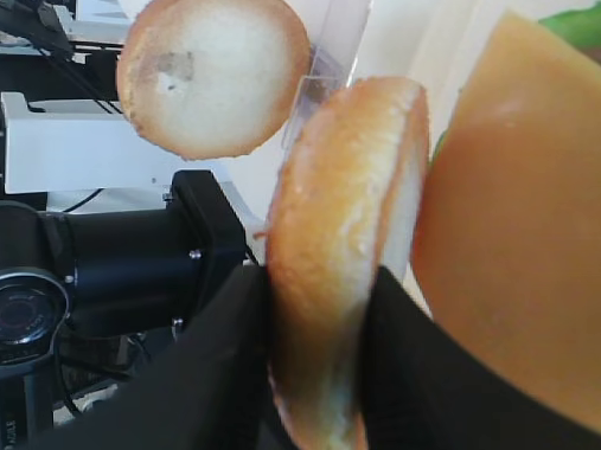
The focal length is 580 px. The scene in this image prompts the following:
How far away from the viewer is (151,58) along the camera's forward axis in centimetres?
25.6

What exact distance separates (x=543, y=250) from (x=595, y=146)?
27 mm

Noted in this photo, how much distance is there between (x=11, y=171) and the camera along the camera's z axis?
88.3cm

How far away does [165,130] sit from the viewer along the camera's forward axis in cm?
28.2

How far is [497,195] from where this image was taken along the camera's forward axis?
0.147 meters

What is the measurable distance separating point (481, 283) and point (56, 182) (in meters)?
0.896

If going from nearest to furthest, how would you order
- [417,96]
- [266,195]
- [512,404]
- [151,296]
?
[512,404]
[417,96]
[266,195]
[151,296]

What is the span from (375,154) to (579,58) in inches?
2.22

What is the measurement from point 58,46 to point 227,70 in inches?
34.91

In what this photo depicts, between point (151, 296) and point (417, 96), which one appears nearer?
point (417, 96)

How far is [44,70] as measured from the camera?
241.3 cm

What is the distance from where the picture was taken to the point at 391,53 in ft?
0.776

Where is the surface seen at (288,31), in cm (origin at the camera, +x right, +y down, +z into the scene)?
(-0.6, -9.5, 27.8)

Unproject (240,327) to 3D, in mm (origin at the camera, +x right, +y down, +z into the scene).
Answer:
(-10, 16, 93)

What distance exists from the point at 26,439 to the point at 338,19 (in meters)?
0.404

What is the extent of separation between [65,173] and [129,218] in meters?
0.550

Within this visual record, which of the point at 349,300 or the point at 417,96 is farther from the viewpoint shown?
the point at 417,96

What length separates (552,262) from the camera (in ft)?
0.442

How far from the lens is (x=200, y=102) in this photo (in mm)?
281

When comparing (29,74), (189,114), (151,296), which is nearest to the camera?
(189,114)

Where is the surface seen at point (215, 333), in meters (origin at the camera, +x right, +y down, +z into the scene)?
(-0.013, 0.017, 0.091)

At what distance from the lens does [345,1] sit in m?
0.277

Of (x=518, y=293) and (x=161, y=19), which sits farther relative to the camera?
(x=161, y=19)
